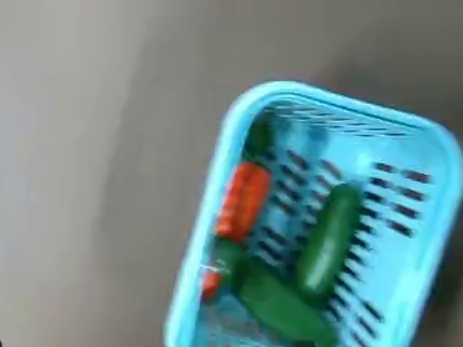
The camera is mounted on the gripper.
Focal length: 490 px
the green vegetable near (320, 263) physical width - 4.2 centimetres
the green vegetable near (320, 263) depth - 51.5 centimetres
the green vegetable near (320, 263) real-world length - 13.1 centimetres
